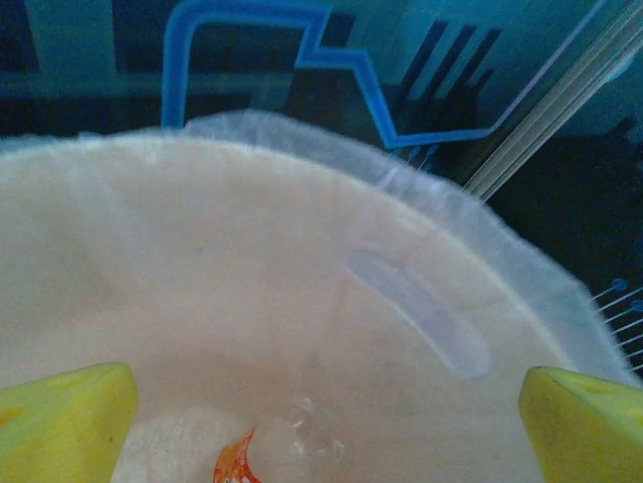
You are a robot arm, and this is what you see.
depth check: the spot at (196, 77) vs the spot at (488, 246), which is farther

spot at (196, 77)

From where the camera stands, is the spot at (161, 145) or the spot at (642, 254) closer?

spot at (161, 145)

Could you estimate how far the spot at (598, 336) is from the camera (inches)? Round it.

6

